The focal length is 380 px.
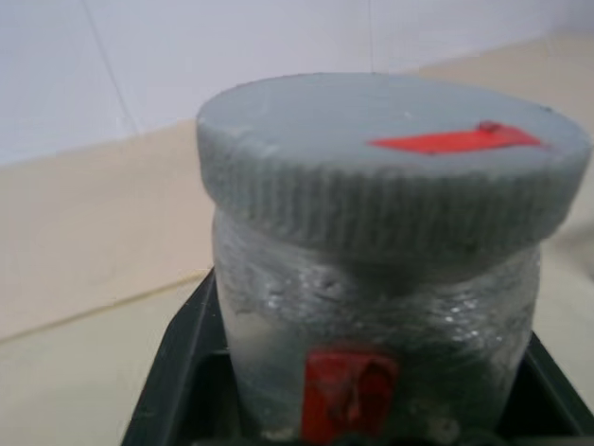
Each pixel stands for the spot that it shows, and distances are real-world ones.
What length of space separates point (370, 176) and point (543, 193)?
35 mm

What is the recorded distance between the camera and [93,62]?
46.2 centimetres

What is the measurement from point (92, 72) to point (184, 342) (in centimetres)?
51.3

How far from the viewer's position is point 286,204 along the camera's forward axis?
0.173 feet

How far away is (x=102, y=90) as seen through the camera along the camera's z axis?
0.478m

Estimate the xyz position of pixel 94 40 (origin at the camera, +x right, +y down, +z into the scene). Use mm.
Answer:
(-248, -224, 452)

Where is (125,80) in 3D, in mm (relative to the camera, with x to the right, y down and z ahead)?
(-222, -184, 481)

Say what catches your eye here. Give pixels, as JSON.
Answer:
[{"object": "red label", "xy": [350, 393]}]

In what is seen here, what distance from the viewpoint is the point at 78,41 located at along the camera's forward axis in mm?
448

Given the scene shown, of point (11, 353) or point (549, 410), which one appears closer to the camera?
point (549, 410)

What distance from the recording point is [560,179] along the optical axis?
0.063 m

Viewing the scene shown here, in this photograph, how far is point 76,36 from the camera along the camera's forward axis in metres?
0.446

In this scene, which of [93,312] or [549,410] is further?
[93,312]

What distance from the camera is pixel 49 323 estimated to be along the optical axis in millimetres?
195

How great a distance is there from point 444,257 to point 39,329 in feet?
0.703

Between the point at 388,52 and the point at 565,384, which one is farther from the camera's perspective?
the point at 388,52

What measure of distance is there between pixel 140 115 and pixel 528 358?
53.5 centimetres

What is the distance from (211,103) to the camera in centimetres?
6.8
